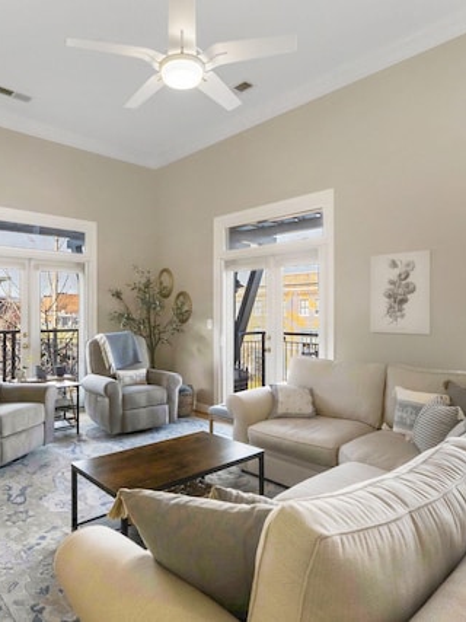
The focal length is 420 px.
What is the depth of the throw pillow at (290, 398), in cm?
339.6
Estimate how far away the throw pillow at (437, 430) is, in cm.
252.9
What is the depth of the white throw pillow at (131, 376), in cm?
472.5
